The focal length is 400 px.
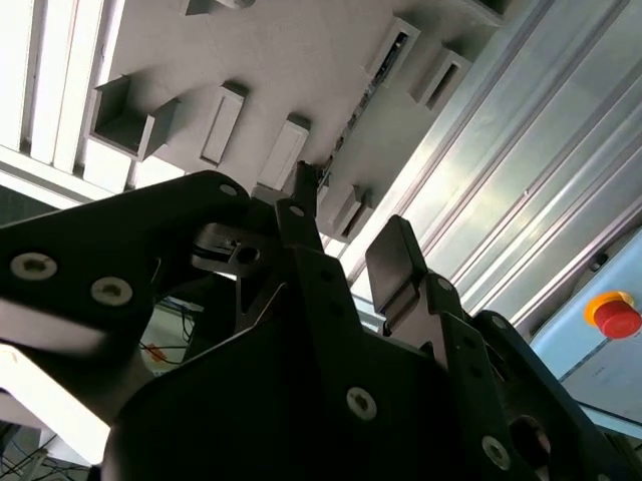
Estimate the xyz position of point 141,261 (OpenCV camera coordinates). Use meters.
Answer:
(-0.035, 0.005, 0.078)

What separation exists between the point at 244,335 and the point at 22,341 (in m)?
0.037

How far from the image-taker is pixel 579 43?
9.71 inches

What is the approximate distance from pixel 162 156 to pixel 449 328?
0.258m

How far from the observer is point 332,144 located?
0.926ft

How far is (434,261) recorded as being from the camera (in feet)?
1.113

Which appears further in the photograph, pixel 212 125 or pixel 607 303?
pixel 607 303

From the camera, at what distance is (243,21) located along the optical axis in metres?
0.242

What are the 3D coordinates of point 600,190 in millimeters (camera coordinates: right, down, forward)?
(213, -35, 298)

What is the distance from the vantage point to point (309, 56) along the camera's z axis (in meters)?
0.252

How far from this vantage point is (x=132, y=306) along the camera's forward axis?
69 mm

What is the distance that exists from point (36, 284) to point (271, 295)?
49 mm

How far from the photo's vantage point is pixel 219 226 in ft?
0.331

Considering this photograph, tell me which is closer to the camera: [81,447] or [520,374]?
[81,447]

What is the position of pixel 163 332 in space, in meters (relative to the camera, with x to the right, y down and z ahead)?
(-0.540, 0.327, 1.363)

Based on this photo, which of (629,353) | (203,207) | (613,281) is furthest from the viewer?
(629,353)

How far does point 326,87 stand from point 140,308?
0.739 feet

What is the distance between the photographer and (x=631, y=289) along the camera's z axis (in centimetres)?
30.2

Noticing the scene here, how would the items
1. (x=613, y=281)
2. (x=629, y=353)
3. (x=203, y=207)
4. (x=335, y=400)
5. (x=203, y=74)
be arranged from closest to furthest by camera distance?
(x=335, y=400) → (x=203, y=207) → (x=203, y=74) → (x=613, y=281) → (x=629, y=353)

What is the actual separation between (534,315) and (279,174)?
267mm

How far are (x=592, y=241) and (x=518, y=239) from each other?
6.0 cm

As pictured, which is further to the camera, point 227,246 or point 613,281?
point 613,281

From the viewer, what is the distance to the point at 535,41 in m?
0.247
